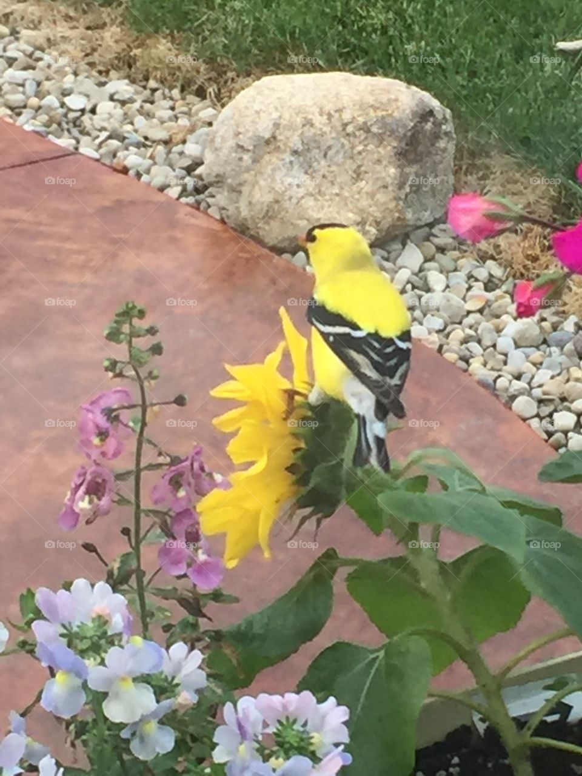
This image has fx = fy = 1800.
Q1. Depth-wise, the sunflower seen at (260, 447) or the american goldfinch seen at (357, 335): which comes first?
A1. the sunflower

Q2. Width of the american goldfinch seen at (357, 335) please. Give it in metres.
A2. ~0.048 m

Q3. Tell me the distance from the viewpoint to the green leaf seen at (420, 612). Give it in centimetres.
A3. ~85.4 cm

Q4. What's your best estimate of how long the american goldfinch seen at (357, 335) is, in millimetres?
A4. ~125 mm

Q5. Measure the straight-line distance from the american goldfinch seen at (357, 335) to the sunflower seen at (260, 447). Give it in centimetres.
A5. ~14.6 cm

